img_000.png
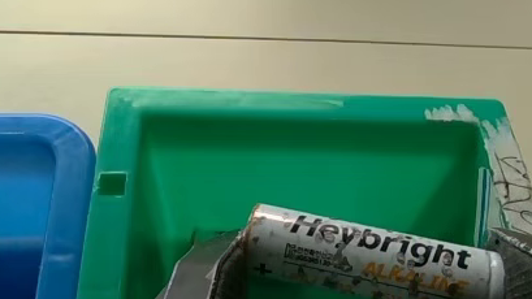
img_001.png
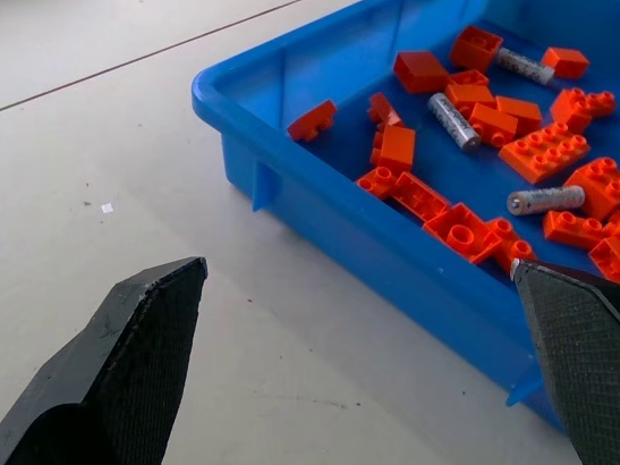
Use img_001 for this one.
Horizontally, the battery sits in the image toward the right.
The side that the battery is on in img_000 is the right.
